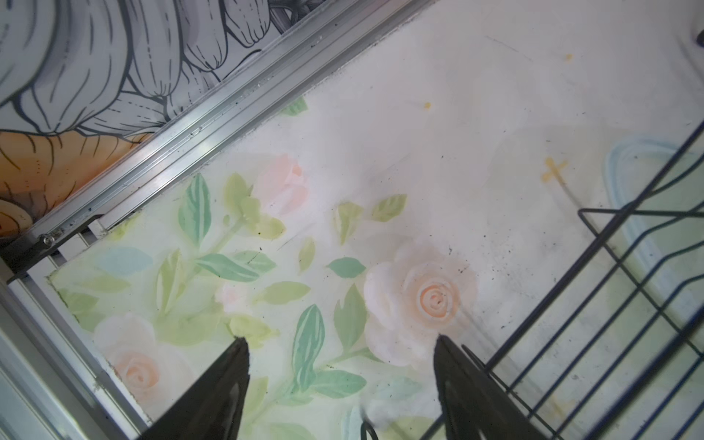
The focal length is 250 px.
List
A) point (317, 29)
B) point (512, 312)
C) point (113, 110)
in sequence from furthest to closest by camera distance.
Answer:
point (317, 29)
point (512, 312)
point (113, 110)

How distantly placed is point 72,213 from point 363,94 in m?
0.263

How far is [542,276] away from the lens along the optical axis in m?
0.199

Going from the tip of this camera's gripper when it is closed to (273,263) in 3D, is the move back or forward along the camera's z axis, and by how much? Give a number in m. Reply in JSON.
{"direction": "forward", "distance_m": 0.096}

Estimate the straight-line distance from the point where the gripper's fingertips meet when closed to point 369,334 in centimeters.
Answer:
11.2

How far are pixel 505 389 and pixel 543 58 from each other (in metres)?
0.249

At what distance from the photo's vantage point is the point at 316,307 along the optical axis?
0.193 m

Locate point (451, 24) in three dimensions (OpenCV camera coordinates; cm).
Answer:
(8.2, -13.3, 18.7)

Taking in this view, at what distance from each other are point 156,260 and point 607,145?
0.360 metres

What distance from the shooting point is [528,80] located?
19.2 centimetres

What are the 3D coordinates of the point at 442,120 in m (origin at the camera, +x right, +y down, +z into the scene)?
(0.077, -0.066, 0.190)

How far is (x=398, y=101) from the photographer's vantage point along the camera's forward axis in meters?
0.188

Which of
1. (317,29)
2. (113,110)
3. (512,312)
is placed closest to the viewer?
(113,110)

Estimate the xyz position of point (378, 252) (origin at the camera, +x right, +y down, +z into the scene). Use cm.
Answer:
(2.7, 3.0, 19.3)

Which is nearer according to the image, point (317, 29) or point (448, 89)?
point (448, 89)

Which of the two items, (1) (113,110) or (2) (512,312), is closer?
(1) (113,110)

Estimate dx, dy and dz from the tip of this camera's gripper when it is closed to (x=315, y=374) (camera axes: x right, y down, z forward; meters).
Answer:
(-0.021, 0.069, 0.102)

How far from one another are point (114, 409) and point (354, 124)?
29.6 centimetres

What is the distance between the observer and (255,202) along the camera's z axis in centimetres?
18.7

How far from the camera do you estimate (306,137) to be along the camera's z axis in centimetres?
18.6

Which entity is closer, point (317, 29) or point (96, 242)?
point (96, 242)

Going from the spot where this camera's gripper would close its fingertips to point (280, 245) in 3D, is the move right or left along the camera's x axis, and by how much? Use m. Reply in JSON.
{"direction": "left", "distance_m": 0.047}

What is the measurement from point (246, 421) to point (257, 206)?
6.30 inches

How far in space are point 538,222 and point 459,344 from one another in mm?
111

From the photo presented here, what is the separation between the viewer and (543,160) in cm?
19.5

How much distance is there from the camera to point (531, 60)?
0.626 feet

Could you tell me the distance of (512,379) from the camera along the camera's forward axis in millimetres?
203
